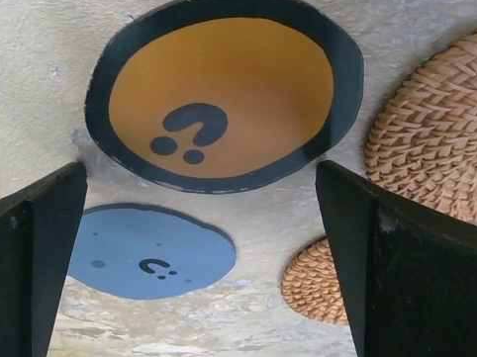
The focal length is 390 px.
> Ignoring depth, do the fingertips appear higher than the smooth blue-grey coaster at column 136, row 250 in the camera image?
yes
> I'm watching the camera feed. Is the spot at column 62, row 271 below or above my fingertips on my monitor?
below
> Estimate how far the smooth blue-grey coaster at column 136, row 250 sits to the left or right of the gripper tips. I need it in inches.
left by 1.2
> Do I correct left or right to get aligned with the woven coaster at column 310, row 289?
right
